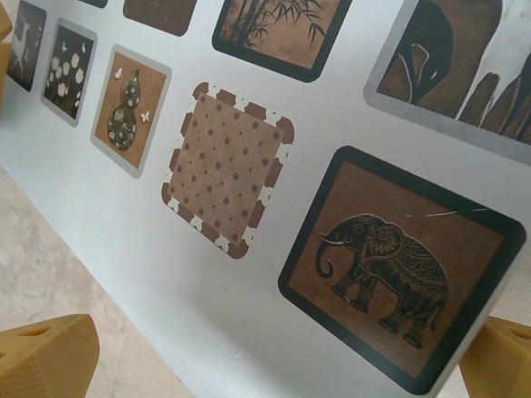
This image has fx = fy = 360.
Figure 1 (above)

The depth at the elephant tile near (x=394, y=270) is 7.1 centimetres.
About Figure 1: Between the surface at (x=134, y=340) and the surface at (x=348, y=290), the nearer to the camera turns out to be the surface at (x=348, y=290).
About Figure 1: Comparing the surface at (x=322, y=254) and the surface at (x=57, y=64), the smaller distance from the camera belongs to the surface at (x=322, y=254).
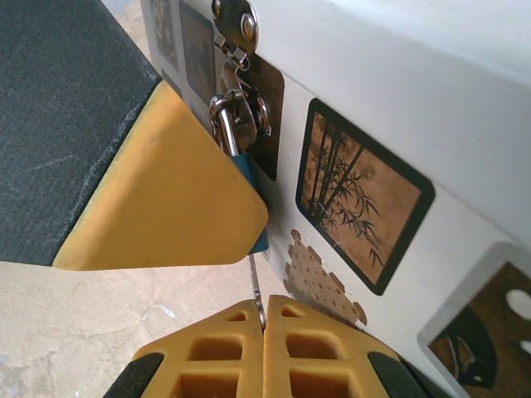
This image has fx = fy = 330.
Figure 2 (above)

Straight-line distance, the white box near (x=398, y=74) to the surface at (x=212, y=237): 4.7 centimetres.
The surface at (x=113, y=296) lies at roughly 23.9 centimetres from the camera.
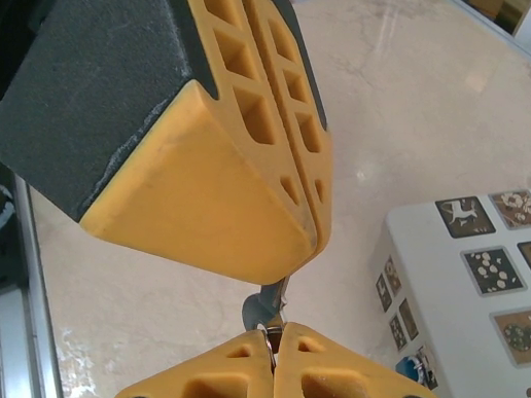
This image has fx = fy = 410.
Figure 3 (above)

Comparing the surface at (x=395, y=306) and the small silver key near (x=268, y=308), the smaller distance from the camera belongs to the small silver key near (x=268, y=308).
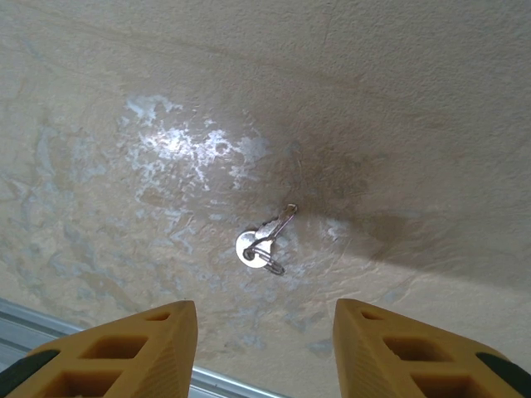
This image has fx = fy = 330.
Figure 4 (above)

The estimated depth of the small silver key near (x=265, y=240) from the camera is 11.6 centimetres.
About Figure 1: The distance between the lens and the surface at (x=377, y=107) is 7.3 centimetres.
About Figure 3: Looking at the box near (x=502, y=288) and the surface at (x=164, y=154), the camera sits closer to the surface at (x=164, y=154).
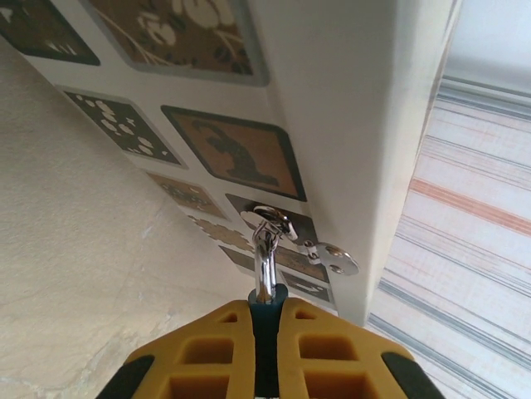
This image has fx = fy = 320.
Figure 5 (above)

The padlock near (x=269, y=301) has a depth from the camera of 8.5 centimetres.
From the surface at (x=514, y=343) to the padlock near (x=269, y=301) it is 69.4 centimetres.
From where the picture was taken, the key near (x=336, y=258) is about 9.7 centimetres away.
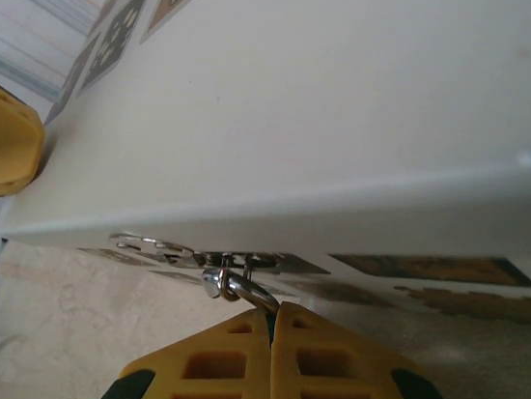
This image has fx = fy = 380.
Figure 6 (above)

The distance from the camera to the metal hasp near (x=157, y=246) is 8.4 centimetres.
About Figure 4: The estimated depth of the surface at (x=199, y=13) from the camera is 8.7 centimetres.
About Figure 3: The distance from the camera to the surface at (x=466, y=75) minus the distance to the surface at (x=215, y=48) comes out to 51.1 centimetres.
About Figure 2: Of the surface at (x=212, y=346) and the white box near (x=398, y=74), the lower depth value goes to the white box near (x=398, y=74).
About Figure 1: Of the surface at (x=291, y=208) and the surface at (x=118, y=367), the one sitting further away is the surface at (x=118, y=367).
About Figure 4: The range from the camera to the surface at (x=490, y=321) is 10.7 centimetres.
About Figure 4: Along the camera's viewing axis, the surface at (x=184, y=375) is 8.3 centimetres out.
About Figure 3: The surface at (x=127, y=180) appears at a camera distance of 6.8 centimetres.
